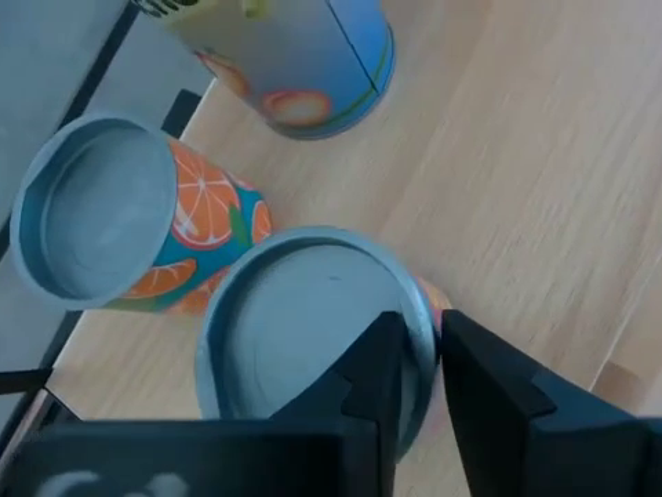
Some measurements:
The spot at column 54, row 104 vs the spot at column 164, row 224: how much deeper into the scene is the first? Report lengths in m. Answer in JSON.
Answer:
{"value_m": 1.356}
I want the depth gap: how far behind the blue-label can near column 312, row 62 is the spot at column 251, row 199? Report lengths in m. Answer in JSON.
Answer:
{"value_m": 0.032}
Is the camera more than 0.3m away from the orange-label can near column 113, row 222? Answer in JSON.
Answer:
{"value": false}
For this image, determine the depth of the spot at column 582, row 119. Report lengths in m. Answer in JSON.
Answer:
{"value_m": 0.139}
If you stretched a string from the spot at column 153, row 140 straight to the orange-label can near column 113, row 222, how long would it be? Report lengths in m. Answer in JSON.
Answer:
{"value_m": 0.026}
Where along the depth axis is the spot at column 188, row 33, counting from the camera? Report lengths in m. Answer in JSON.
Answer:
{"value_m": 0.121}
Along the viewing direction, how far away is the spot at column 192, row 39? Report lengths in m. Answer in JSON.
Answer:
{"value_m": 0.123}
